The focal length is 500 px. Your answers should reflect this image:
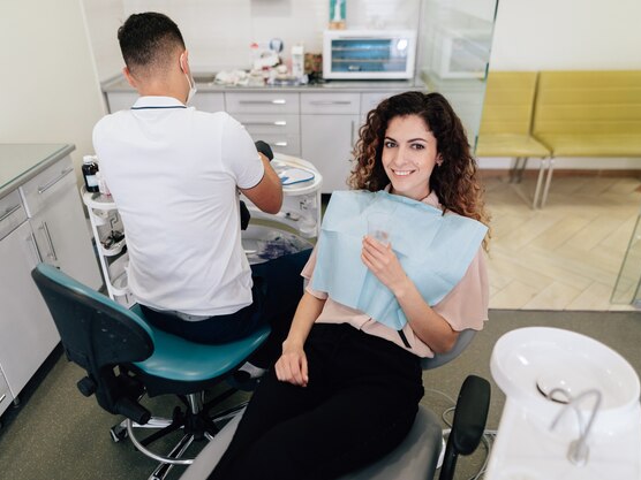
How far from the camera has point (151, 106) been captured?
4.28 feet

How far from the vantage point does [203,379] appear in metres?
1.35

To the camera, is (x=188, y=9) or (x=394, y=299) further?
(x=188, y=9)

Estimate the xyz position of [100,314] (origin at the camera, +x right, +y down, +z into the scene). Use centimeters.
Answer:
(-48, 17, 109)

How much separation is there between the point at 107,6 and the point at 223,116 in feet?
9.00

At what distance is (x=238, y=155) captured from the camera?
1.30 meters

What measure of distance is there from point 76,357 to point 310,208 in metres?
1.12

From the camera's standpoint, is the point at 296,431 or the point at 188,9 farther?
the point at 188,9

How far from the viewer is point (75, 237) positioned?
2401 millimetres

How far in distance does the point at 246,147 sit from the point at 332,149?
2.30 metres

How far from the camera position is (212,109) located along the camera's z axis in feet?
11.5

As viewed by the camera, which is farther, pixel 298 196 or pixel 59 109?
pixel 59 109

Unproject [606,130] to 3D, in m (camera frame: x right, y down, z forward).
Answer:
(2.12, -0.81, 3.79)

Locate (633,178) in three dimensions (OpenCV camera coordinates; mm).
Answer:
(2531, -495, 4141)

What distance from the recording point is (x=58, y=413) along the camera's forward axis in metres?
1.99

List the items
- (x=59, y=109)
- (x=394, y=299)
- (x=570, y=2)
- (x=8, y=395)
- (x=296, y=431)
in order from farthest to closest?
1. (x=570, y=2)
2. (x=59, y=109)
3. (x=8, y=395)
4. (x=394, y=299)
5. (x=296, y=431)

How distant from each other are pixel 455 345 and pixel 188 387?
2.40 feet

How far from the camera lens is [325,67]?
11.4 feet

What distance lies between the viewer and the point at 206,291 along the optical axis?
1410 mm

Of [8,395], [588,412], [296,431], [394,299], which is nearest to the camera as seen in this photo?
[588,412]

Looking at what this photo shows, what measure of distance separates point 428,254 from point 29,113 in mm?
2241

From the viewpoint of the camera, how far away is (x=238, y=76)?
3.55m

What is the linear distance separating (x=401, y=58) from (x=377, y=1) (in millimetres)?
535
